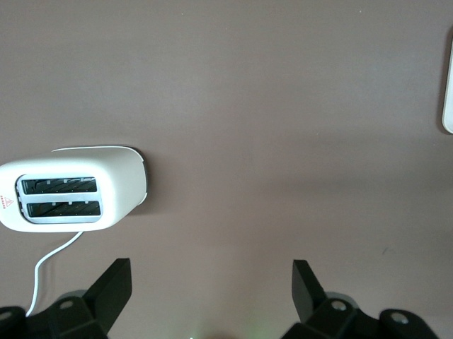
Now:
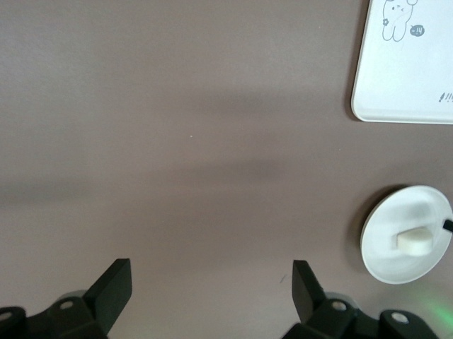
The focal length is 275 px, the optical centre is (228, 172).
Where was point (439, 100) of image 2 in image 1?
out of view
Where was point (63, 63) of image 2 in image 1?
[247, 91]
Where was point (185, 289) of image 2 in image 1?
[305, 244]
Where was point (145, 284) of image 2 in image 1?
[279, 235]
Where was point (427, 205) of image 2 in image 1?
out of view
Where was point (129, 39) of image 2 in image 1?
[283, 76]
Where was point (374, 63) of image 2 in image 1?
out of view
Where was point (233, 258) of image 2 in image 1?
[342, 224]
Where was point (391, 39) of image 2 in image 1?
out of view
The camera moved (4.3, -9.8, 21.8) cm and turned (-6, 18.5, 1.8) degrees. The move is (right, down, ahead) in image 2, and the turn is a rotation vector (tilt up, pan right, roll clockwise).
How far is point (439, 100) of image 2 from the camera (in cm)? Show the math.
In image 1: out of view, so can't triangulate
Depth ≈ 47.3 cm
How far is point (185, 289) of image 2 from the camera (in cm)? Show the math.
In image 1: (305, 244)
Lens distortion: small
Corrected for the turn = (305, 244) rotated by (6, -18.5, -1.8) degrees = (215, 211)
Disparity in y = 211 − 289 = -78 px
Pixels from centre = 211 − 172 = 39 px
Depth = (focal length × move down − pixels from centre × move ahead) / disparity = (275 × (-9.8) − 39 × 21.8) / (-78) = (-2695 − 850.2) / (-78) = -3545.2 / (-78) = 45.5 cm
